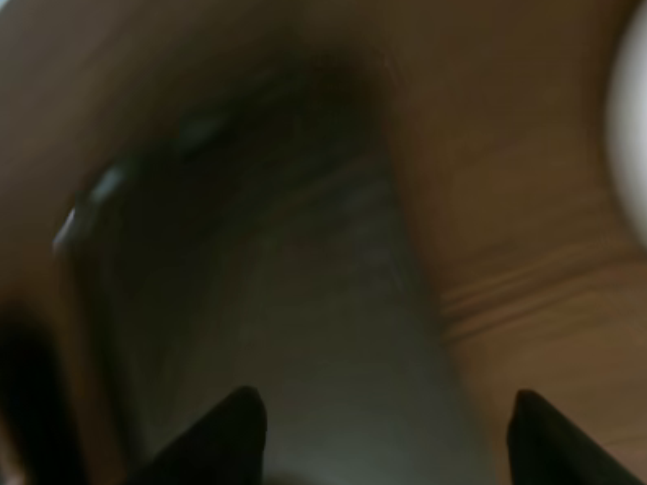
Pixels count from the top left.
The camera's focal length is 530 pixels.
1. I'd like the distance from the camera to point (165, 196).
About 0.408m
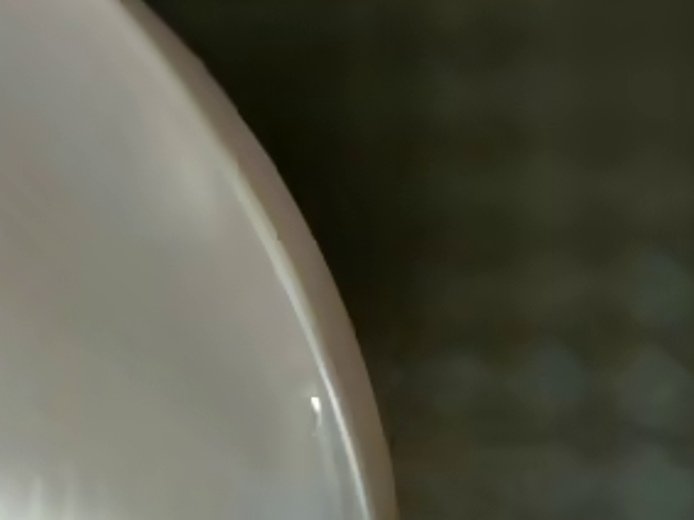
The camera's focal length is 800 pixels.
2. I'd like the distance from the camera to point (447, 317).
About 0.150m
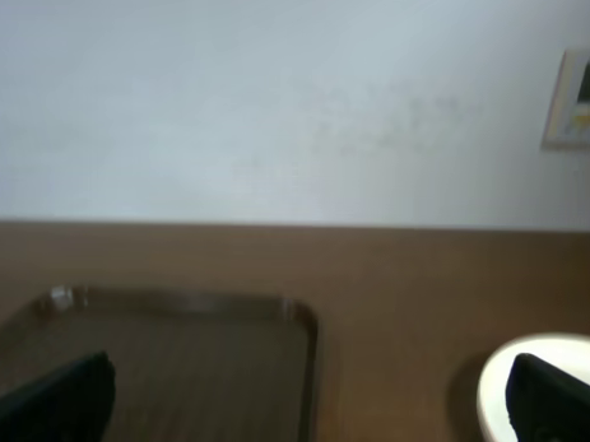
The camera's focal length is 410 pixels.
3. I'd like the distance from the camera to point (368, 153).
About 0.612m
